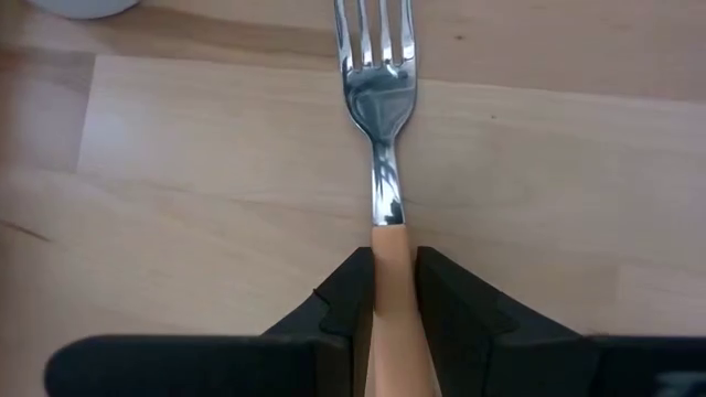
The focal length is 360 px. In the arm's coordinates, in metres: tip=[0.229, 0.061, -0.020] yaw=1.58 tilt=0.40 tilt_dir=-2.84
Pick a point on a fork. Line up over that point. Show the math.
Fork: at (375, 68)
Where the gripper would land: (389, 263)
Gap right in the picture: about -0.004 m
Gap up in the picture: about 0.062 m
Picture right, in the arm's axes = (cos(yaw), sin(yaw)) = (cos(1.58), sin(1.58)) = (-0.009, 1.000)
Picture up, in the arm's axes = (-sin(yaw), cos(yaw)) = (-1.000, -0.009)
Move = gap right * picture right + gap up * picture up = -0.004 * (-0.009, 1.000) + 0.062 * (-1.000, -0.009) = (-0.062, -0.005) m
Goal = tip + move = (0.229, 0.061) + (-0.062, -0.005) = (0.167, 0.056) m
Distance to move = sqrt((-0.062)^2 + (-0.005)^2) = 0.062 m
Already lined up (within 0.02 m)? 0.062 >= 0.02, so no
